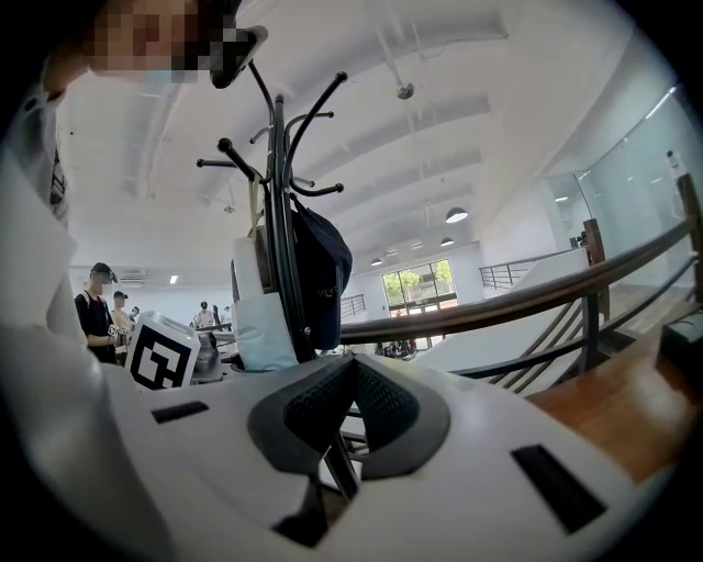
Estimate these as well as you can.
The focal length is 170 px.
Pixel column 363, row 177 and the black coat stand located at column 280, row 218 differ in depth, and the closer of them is the black coat stand located at column 280, row 218.
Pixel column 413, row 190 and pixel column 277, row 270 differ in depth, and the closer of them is pixel column 277, row 270.
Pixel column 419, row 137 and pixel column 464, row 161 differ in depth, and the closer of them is pixel column 419, row 137.
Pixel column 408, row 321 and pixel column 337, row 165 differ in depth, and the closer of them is pixel column 408, row 321.
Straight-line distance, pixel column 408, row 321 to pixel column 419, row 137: three hundred thirty-one centimetres.
